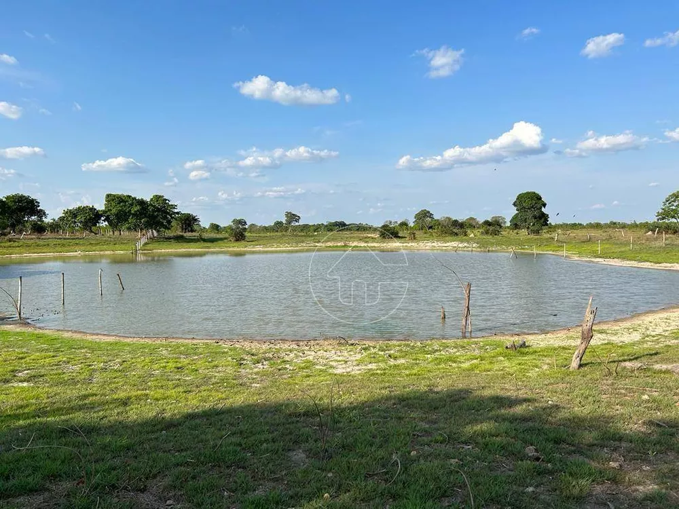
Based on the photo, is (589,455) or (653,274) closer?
(589,455)

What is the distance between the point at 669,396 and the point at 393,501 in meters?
6.80

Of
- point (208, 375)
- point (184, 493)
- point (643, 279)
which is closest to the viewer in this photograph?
point (184, 493)

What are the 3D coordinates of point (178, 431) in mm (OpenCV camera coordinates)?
(-2628, 2906, 7469)

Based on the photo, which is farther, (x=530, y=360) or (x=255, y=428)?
(x=530, y=360)

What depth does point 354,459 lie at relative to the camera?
6207 mm

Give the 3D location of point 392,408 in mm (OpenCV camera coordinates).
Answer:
(1016, 2944, 8695)

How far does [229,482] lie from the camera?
5.66m

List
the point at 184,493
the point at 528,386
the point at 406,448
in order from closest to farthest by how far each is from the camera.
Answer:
the point at 184,493, the point at 406,448, the point at 528,386

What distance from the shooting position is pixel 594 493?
5301 millimetres

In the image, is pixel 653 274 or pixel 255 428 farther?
pixel 653 274

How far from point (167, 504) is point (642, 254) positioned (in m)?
72.9

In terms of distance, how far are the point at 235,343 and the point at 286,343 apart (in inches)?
91.2

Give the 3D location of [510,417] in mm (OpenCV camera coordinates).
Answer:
(2922, 2783, 7809)

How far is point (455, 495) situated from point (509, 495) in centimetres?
61

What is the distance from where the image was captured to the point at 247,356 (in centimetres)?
1683

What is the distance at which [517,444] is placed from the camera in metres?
6.53

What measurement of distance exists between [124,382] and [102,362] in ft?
13.1

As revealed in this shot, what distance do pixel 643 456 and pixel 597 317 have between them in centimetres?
2357

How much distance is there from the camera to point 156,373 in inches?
543

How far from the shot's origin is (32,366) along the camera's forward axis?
47.6ft

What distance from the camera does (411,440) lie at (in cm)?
693

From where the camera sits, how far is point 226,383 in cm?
1211
